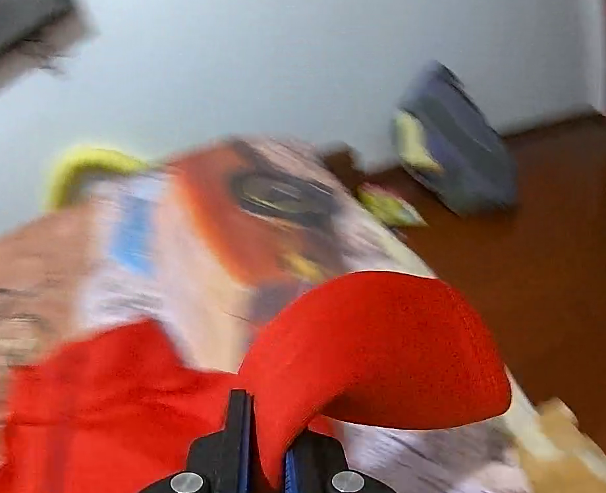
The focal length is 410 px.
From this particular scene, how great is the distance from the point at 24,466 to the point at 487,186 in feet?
4.17

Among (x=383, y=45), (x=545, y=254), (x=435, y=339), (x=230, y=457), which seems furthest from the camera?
(x=383, y=45)

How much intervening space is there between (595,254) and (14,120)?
1781mm

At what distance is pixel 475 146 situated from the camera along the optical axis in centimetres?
115.3

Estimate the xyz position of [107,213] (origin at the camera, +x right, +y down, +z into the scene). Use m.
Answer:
(-0.287, -0.056, 0.552)

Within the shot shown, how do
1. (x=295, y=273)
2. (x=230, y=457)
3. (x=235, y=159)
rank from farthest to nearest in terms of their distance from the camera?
(x=235, y=159), (x=295, y=273), (x=230, y=457)

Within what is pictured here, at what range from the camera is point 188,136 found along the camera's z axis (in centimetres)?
119.7

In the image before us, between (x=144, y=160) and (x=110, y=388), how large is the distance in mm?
1026

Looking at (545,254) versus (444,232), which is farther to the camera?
(444,232)

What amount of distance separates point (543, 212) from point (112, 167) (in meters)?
1.37

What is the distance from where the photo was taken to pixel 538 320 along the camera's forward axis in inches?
33.93

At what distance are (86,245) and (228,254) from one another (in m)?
0.23

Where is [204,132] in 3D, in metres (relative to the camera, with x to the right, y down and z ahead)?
(-0.297, -0.362, 1.203)

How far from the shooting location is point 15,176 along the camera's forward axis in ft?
3.52

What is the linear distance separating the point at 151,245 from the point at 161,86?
831mm

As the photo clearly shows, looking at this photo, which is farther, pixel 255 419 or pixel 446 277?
pixel 446 277

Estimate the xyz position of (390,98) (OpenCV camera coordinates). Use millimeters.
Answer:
(300, -502, 1287)

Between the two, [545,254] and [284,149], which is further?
[545,254]

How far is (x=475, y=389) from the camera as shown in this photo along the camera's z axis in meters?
0.11

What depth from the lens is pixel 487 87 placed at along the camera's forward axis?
1.33 meters

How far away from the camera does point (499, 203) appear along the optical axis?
115.1 centimetres

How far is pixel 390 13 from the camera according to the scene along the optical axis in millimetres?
1115

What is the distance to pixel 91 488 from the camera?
23.1 cm
